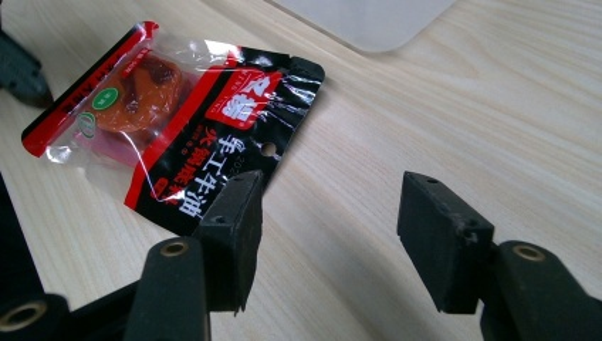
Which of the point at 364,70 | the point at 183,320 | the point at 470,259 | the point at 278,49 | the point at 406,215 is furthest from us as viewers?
the point at 278,49

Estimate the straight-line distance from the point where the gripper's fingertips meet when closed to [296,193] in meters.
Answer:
0.044

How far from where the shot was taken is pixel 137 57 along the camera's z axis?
19.6 centimetres

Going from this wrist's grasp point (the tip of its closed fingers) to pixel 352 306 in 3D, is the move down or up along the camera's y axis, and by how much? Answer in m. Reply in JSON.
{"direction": "down", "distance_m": 0.049}

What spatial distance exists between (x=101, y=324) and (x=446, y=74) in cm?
18.4

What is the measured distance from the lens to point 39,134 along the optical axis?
0.189 m

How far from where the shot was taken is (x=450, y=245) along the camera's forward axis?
2.79 inches

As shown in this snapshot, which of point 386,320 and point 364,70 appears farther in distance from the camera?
point 364,70

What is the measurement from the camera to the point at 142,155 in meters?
0.167

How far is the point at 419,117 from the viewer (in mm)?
162

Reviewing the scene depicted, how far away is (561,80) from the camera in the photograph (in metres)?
0.156

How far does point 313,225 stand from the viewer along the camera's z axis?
145 millimetres

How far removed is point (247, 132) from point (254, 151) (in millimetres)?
11

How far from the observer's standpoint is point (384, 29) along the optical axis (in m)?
0.192

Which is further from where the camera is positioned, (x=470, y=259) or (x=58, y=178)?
(x=58, y=178)

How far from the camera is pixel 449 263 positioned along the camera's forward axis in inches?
2.81

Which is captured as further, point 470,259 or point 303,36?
point 303,36

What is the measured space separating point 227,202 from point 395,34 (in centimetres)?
16.0

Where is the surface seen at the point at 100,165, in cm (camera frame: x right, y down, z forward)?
(-12.4, -0.3, 18.9)

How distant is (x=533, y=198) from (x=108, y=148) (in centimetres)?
21.6

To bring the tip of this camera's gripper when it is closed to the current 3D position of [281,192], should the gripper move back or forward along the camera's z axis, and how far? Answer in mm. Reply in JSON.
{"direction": "forward", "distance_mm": 44}

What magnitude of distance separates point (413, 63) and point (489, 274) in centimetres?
14.2

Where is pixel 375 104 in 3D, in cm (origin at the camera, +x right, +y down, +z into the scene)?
(4.1, -3.7, 17.1)

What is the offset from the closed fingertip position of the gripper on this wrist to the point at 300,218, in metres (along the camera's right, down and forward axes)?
(-0.009, 0.016, 0.035)

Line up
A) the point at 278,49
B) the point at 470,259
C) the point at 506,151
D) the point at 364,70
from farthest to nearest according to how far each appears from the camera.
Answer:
the point at 278,49 → the point at 364,70 → the point at 506,151 → the point at 470,259

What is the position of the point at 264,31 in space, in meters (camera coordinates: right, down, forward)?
(-0.026, -0.099, 0.220)

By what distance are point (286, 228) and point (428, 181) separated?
75mm
